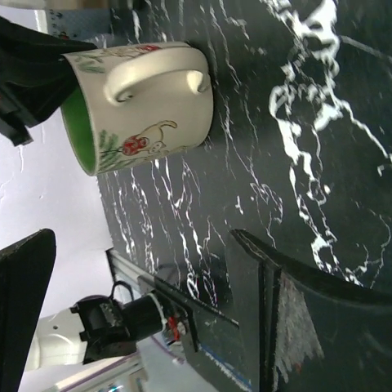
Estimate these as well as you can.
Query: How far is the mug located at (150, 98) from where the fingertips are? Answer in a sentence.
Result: I estimate 5.5 in.
